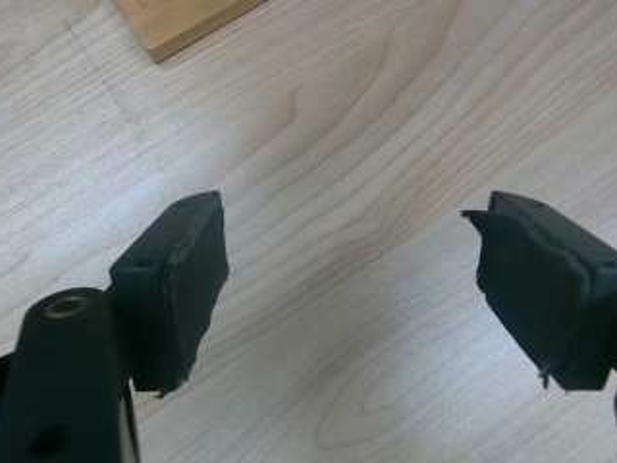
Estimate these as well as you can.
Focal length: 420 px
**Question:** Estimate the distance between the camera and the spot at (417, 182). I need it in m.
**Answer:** 0.179

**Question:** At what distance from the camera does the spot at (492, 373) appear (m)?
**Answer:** 0.162

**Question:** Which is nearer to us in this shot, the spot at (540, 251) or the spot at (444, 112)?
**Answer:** spot at (540, 251)

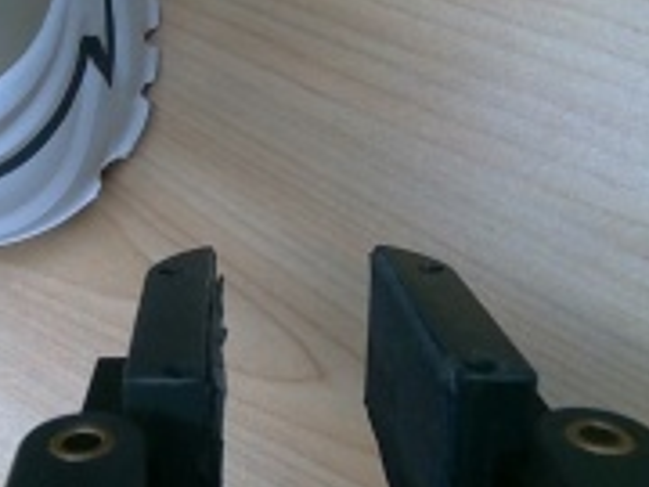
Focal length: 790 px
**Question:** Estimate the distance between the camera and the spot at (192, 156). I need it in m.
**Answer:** 0.175

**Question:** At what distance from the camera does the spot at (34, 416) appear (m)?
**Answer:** 0.164

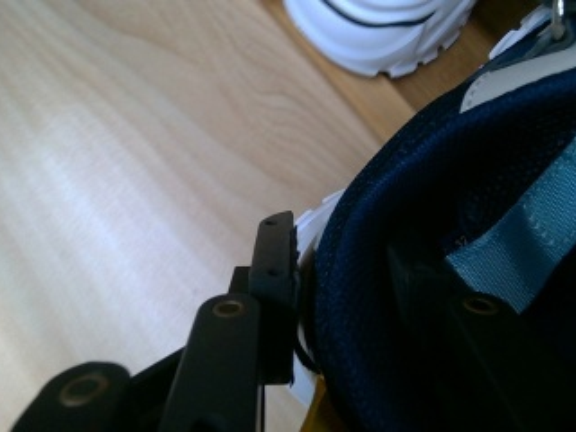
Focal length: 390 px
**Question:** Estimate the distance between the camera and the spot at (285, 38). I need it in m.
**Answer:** 0.200

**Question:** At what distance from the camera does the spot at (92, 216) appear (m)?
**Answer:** 0.191

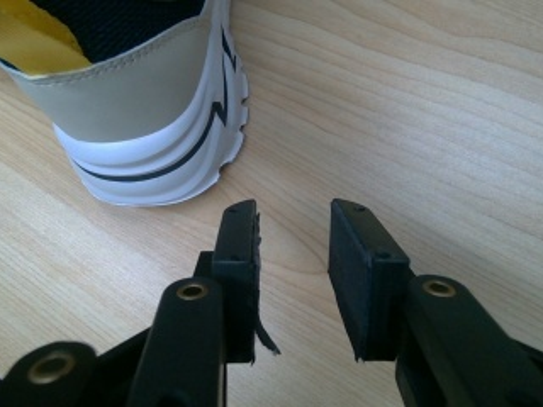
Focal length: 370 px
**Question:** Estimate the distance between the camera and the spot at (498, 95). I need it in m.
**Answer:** 0.161

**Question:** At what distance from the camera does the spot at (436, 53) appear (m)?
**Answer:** 0.168

